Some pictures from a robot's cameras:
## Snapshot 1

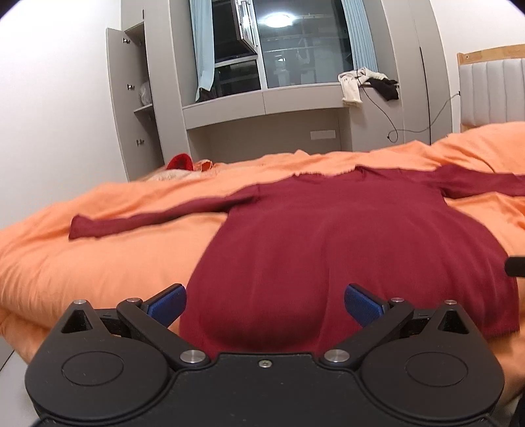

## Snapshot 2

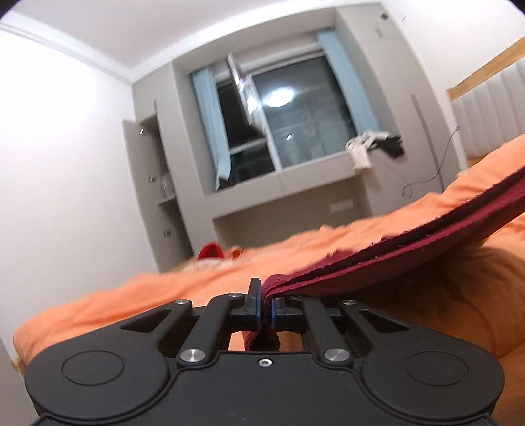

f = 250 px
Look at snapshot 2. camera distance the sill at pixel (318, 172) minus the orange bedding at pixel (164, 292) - 4.3 feet
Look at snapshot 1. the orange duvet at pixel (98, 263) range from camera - 1.0 feet
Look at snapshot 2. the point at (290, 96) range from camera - 9.1 feet
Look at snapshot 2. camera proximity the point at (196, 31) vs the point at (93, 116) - the point at (93, 116)
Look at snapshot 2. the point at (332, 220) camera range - 8.4 feet
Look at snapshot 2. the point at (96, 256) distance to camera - 4.9 feet
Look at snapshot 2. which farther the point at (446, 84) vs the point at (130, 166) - the point at (130, 166)
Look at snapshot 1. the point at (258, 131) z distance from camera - 7.8 feet
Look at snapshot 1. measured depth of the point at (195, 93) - 6.8 feet
